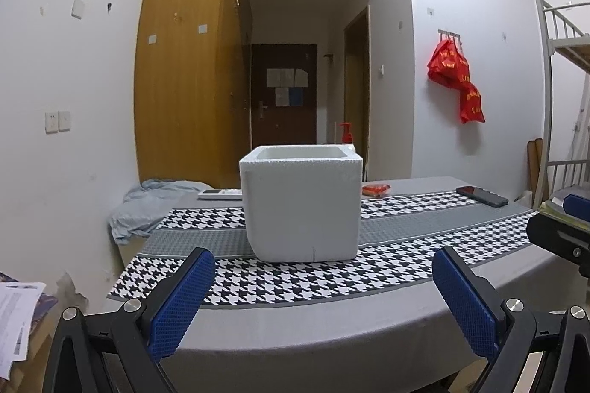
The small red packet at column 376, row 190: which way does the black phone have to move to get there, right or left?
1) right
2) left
2
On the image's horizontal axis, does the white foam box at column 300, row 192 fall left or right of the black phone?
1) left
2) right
1
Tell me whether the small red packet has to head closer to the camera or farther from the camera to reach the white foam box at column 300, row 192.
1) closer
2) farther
1
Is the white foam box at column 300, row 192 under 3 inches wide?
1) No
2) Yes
1
